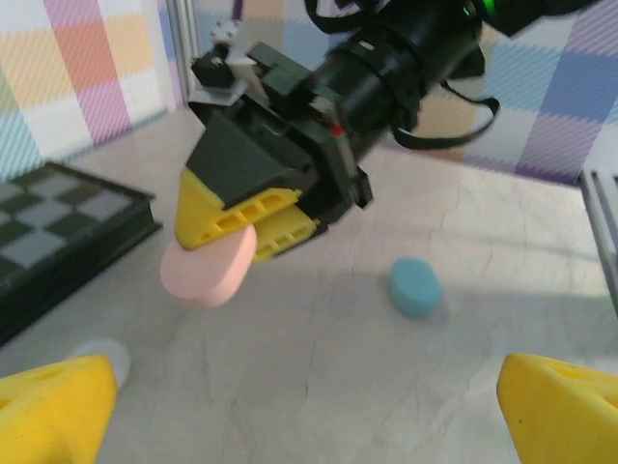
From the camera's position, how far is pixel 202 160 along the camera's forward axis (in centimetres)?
18.8

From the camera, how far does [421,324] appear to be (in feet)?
1.111

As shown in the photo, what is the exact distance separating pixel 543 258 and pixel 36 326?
507 mm

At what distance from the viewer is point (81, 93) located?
0.590 m

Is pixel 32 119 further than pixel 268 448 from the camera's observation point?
Yes

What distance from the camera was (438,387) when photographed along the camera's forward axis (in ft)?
0.952

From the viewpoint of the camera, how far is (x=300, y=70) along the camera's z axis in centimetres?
17.3

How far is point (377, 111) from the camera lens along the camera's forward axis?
0.195 meters

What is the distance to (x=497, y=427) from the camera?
266 mm

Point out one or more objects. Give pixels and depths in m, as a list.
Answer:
- pink case (208,271): 0.190 m

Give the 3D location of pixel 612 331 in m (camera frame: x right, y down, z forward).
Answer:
(0.278, 0.088, 0.337)

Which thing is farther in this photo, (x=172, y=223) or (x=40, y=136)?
(x=40, y=136)

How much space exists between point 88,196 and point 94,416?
15.28 inches

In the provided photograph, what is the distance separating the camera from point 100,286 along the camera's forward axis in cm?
36.4

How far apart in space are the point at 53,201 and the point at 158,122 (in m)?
0.338

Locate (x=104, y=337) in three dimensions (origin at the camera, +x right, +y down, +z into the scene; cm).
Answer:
(-16.8, 8.8, 31.8)

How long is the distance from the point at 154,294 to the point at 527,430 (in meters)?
0.336

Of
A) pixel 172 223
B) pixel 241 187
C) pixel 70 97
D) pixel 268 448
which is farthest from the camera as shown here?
pixel 70 97
